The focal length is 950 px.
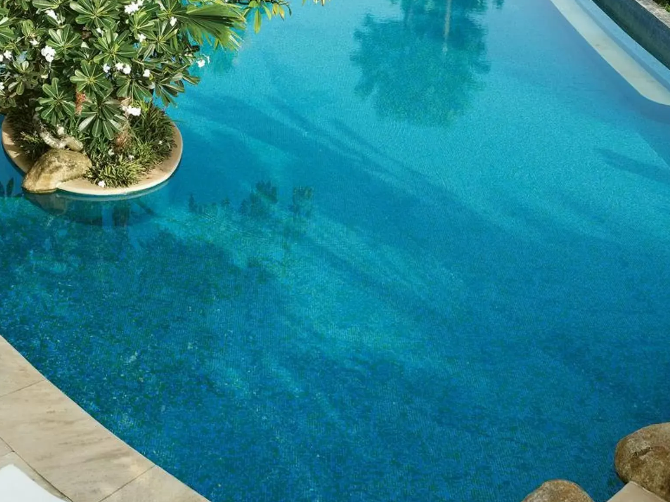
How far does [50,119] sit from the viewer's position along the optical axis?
28.9ft

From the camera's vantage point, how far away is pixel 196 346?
25.4ft

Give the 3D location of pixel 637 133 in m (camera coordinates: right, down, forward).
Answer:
(3.96, -1.58, 13.20)

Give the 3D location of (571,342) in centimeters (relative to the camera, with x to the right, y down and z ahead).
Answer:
(198, 77, 845)

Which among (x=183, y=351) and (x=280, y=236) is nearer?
(x=183, y=351)

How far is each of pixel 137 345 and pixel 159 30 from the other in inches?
118

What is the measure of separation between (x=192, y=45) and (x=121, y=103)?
0.96 meters

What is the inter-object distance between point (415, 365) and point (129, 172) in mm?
3855

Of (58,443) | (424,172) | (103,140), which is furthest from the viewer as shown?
(424,172)

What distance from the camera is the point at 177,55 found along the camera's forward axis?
30.3ft

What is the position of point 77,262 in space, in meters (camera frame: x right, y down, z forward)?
(-2.39, 0.11, 8.61)

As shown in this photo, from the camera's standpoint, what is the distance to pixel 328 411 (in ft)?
23.9

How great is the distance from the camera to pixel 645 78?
15430 mm

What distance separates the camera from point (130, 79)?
8.81 metres

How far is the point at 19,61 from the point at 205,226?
2.44m

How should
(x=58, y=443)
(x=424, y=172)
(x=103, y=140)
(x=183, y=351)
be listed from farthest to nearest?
(x=424, y=172), (x=103, y=140), (x=183, y=351), (x=58, y=443)

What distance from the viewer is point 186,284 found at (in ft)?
28.0

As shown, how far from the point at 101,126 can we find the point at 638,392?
17.3 ft

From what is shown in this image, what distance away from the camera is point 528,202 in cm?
1076

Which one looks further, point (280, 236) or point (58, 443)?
point (280, 236)

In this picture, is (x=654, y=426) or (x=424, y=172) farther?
(x=424, y=172)

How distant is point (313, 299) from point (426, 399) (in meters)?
1.53

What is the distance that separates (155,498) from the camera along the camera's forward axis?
5965 millimetres
